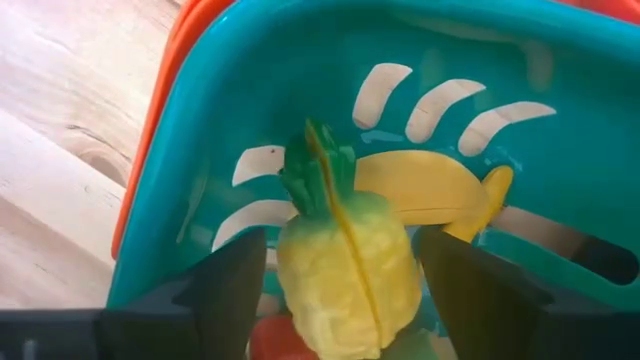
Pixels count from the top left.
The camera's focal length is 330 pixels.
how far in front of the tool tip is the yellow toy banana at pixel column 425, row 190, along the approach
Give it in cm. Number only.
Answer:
2.4
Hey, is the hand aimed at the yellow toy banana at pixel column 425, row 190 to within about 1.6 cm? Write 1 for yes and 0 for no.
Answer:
0
